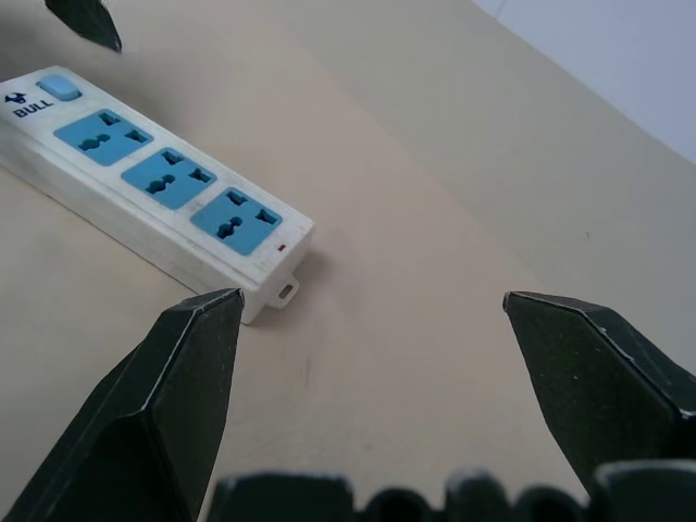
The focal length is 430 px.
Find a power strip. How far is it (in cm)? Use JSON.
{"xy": [158, 195], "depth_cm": 19.1}
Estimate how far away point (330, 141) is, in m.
0.303
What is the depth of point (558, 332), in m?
0.080
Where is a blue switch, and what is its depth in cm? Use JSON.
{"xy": [54, 84], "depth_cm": 21.1}
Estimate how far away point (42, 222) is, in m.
0.199
